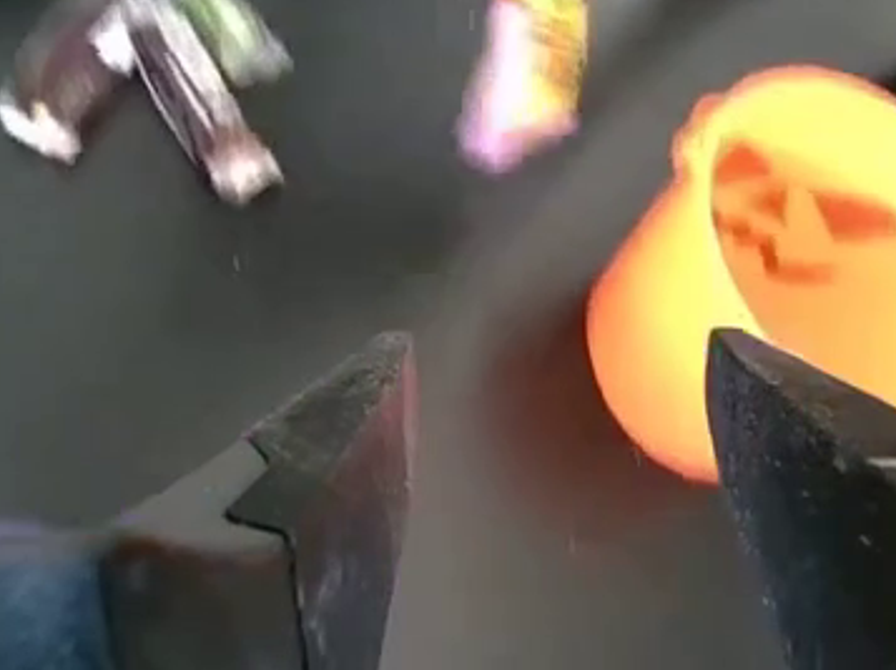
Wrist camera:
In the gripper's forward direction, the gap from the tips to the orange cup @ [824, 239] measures 24.7 cm.
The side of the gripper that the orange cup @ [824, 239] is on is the right.
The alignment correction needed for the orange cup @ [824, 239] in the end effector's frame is 14.4 cm to the right and 7.4 cm down.
